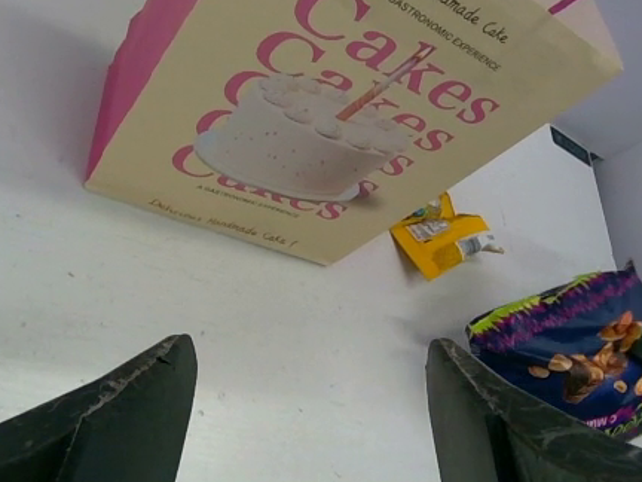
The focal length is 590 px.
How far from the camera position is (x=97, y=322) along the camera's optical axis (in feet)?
1.204

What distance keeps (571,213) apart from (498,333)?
0.435 meters

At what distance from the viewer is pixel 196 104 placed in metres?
0.331

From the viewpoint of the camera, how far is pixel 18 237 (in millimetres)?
358

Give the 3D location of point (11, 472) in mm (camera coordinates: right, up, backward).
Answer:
(-35, -26, -64)

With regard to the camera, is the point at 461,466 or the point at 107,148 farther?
the point at 107,148

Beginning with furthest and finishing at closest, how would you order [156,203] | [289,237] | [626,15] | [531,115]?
[626,15] > [289,237] > [156,203] > [531,115]

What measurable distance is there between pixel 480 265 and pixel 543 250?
0.148m

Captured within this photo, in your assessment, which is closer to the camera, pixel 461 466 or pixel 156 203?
pixel 461 466

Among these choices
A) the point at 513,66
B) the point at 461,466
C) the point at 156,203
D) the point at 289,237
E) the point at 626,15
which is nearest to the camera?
the point at 461,466

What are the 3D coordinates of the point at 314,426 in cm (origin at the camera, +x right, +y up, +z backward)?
(-0.5, -14.1, -43.4)

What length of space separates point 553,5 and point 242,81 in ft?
0.522

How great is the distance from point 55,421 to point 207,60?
0.248m

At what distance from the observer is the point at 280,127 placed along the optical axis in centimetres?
35.0

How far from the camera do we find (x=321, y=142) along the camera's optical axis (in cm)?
36.3

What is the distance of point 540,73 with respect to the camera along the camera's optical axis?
1.029ft

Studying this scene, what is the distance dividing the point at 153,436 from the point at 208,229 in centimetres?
34.1

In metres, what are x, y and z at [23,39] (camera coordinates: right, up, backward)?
(-0.206, 0.138, -0.413)

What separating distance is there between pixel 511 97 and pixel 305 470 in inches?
11.28

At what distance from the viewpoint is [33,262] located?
358mm

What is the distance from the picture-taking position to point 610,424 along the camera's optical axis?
49.0 cm

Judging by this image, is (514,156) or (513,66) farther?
(514,156)

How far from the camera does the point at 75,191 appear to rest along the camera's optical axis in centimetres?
39.3
